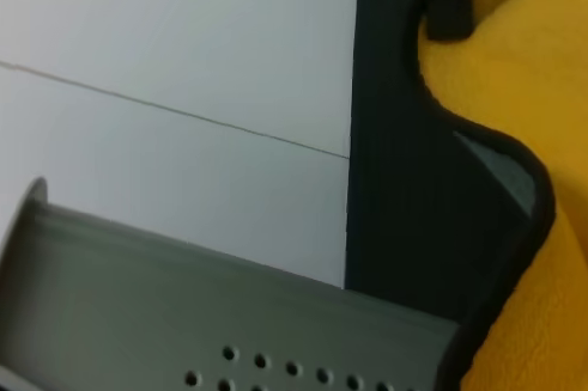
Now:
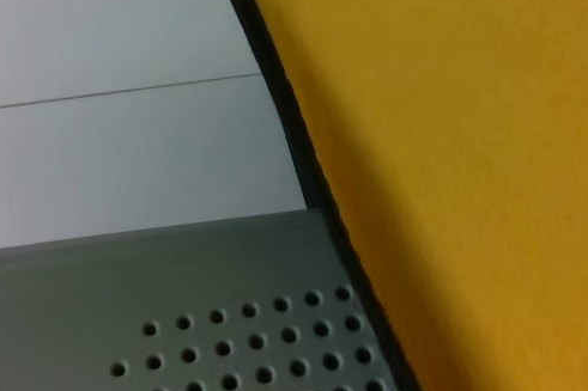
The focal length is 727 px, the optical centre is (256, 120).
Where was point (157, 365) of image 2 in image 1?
[227, 390]
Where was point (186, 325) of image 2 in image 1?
[262, 365]
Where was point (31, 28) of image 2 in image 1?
[152, 32]
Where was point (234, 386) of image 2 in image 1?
out of view
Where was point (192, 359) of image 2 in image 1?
out of view
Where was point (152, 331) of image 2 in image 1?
[230, 357]
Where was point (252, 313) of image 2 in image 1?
[324, 380]
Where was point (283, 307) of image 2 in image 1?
[354, 386]
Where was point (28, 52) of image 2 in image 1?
[141, 52]
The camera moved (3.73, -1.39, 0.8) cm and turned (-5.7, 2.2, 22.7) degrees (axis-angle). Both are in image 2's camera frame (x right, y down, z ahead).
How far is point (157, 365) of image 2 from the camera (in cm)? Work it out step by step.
Same point in image 1: (227, 390)
Lens distortion: small
Without the rotation = (227, 390) rotated by (5.7, -2.2, -22.7) degrees = (290, 308)
Disparity in x = 290 - 157 = 133 px
Pixels from centre = 290 - 256 = 34 px
Depth = (focal length × move right - pixels from centre × move ahead) / disparity = (727 × 3.73 - 34 × 0.8) / 133 = (2711.71 - 27.2) / 133 = 2684.51 / 133 = 20.2 cm
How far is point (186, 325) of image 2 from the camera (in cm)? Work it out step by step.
Same point in image 1: (262, 365)
Lens distortion: small
Without the rotation = (262, 365) rotated by (5.7, -2.2, -22.7) degrees = (312, 273)
Disparity in x = 312 - 186 = 126 px
Pixels from centre = 312 - 256 = 56 px
Depth = (focal length × move right - pixels from centre × move ahead) / disparity = (727 × 3.73 - 56 × 0.8) / 126 = (2711.71 - 44.8) / 126 = 2666.91 / 126 = 21.2 cm
